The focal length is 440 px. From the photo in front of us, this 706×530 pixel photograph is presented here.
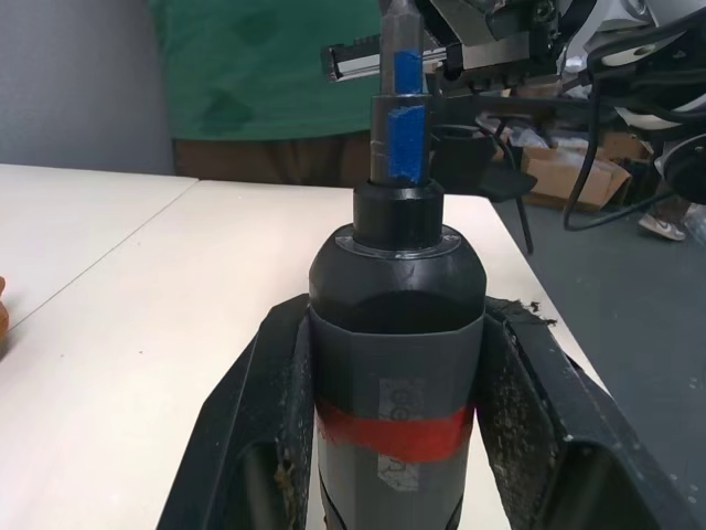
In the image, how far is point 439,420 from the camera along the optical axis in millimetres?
76

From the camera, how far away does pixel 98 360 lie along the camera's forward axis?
271mm

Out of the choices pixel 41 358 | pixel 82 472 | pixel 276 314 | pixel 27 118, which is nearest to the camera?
pixel 276 314

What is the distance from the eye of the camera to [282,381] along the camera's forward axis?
65 millimetres

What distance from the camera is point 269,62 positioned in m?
0.535

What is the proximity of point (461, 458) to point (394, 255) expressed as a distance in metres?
0.045

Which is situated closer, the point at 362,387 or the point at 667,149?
the point at 362,387

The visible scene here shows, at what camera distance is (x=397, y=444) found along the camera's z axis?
7.8cm

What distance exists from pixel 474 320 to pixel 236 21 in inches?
22.10

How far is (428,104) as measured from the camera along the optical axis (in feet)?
0.229

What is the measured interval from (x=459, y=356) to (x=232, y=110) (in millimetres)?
573

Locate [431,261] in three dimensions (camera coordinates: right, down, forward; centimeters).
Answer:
(1.3, -0.1, 7.1)

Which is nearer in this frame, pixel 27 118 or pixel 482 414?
pixel 482 414

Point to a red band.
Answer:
(391, 431)

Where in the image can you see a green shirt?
(275,77)

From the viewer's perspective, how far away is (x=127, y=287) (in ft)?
1.139

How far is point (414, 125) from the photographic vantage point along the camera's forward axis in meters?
0.070

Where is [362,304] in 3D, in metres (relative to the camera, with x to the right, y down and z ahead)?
(0.001, 0.006, 0.071)

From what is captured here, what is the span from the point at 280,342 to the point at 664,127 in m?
0.300
